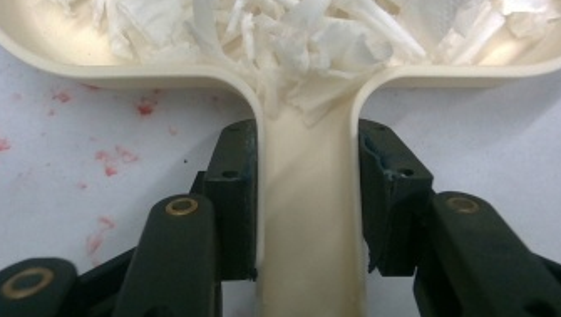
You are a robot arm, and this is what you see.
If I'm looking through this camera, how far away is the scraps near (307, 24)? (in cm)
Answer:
9.9
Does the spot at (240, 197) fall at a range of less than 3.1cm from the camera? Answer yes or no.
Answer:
No.
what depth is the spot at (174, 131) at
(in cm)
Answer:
11.0
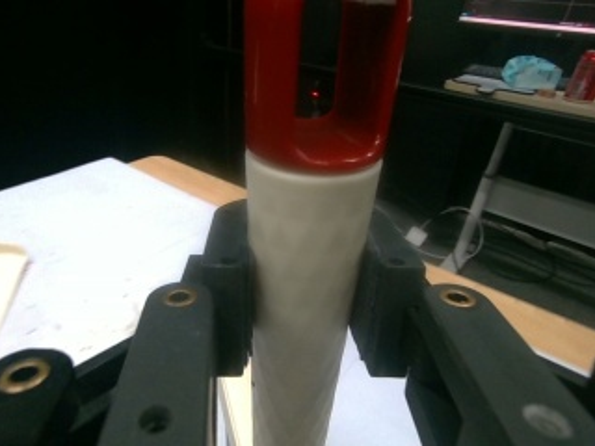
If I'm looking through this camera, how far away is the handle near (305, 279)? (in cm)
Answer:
8.1
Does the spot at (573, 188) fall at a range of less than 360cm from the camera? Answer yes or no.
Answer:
Yes.
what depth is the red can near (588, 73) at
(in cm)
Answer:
101.7
